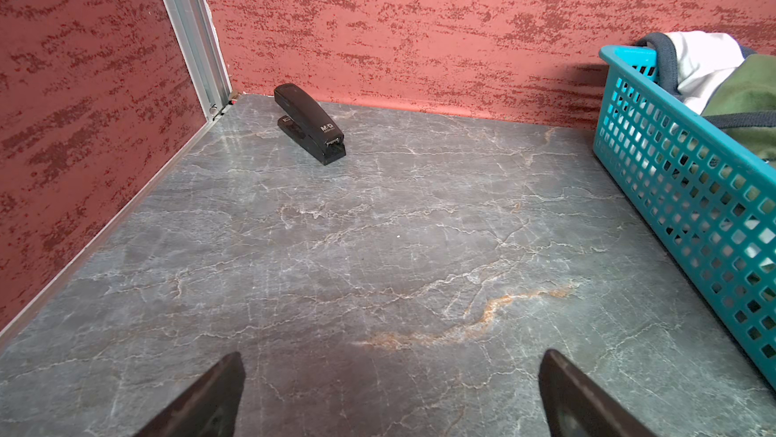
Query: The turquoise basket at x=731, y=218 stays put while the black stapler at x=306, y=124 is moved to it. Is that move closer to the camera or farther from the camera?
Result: closer
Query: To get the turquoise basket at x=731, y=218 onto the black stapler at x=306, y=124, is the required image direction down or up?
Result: up
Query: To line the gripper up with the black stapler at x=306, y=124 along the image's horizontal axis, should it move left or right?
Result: left
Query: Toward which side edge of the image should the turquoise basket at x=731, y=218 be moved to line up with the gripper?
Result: left
